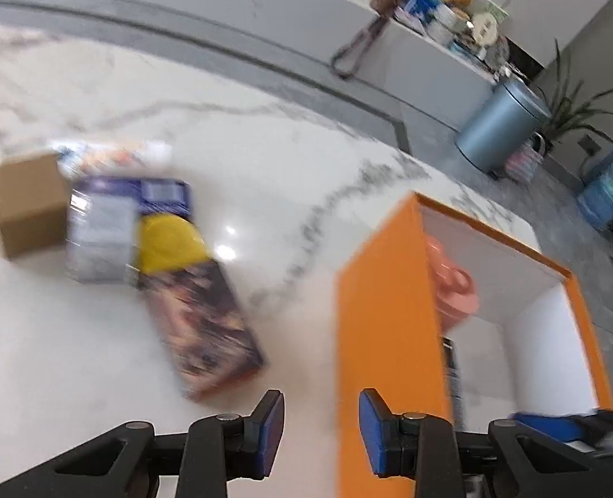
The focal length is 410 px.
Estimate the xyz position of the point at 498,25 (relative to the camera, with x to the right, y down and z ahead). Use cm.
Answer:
(87.8, -108.6, 159.8)

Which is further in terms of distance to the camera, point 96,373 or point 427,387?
point 96,373

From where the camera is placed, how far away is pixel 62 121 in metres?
0.348

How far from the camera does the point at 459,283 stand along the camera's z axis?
0.297 metres

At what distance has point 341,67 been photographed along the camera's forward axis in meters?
1.612

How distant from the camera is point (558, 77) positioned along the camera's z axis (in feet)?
5.467

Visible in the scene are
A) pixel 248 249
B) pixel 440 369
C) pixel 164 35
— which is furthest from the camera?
pixel 164 35

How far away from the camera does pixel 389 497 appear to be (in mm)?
200

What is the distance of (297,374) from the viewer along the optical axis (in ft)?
0.988

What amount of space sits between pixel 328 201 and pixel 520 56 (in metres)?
1.877

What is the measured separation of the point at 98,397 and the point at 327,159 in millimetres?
356

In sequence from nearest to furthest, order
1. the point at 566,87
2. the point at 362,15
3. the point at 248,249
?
the point at 248,249
the point at 362,15
the point at 566,87

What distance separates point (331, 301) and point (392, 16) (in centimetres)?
152.8

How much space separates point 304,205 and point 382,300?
16.3cm

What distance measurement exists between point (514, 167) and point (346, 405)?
70.70 inches

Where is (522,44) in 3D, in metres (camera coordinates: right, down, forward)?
(1.026, -1.039, 1.647)

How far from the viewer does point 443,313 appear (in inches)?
12.42

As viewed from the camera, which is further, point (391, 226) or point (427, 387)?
point (391, 226)

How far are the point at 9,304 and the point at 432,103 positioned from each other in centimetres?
180.4

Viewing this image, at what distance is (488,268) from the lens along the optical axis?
35.8 centimetres

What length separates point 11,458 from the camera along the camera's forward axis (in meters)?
0.179

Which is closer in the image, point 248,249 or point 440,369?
point 440,369

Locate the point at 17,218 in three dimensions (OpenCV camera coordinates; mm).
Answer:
(-193, -27, 228)
